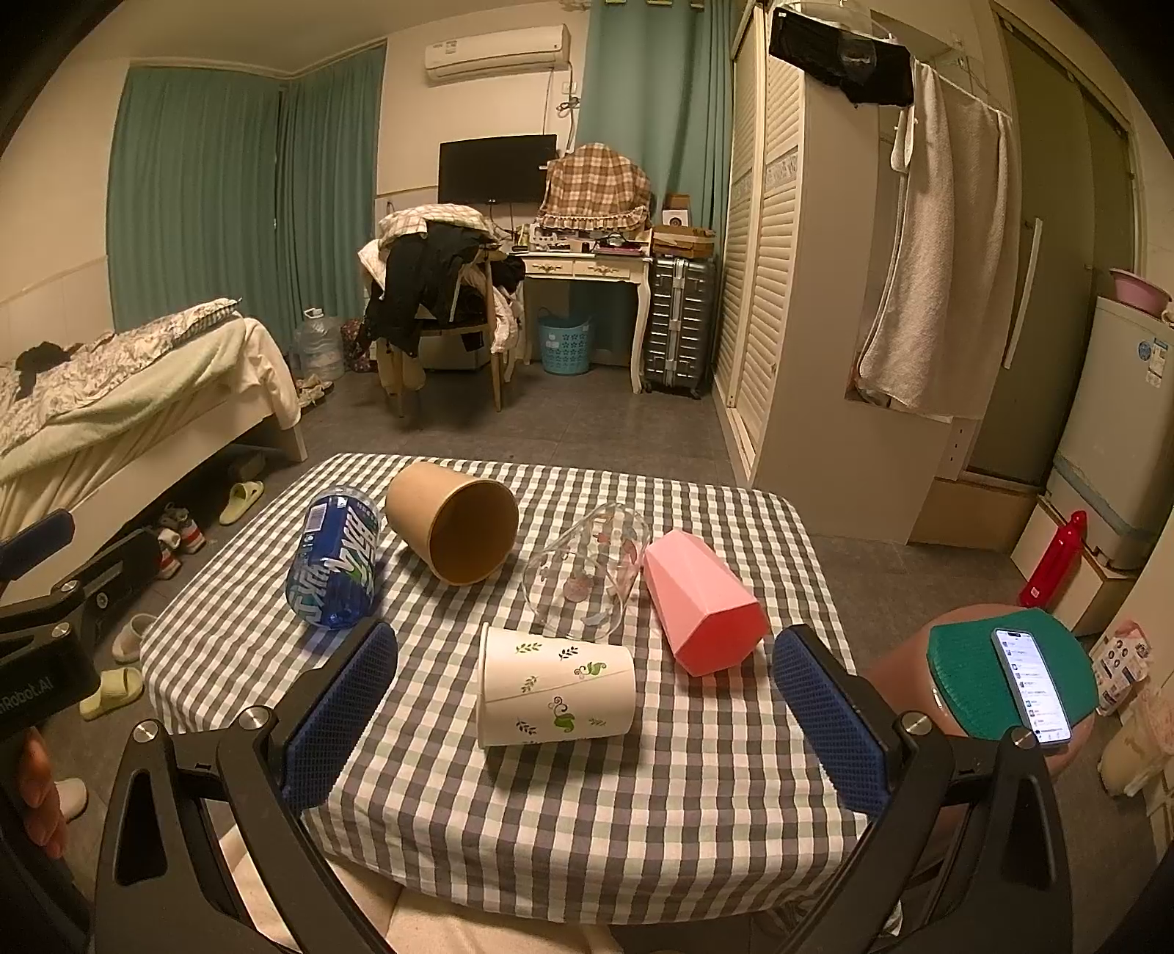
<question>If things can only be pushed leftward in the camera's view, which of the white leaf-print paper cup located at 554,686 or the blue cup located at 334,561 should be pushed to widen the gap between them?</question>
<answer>the blue cup</answer>
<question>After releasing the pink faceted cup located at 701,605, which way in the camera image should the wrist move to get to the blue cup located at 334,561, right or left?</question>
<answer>left</answer>
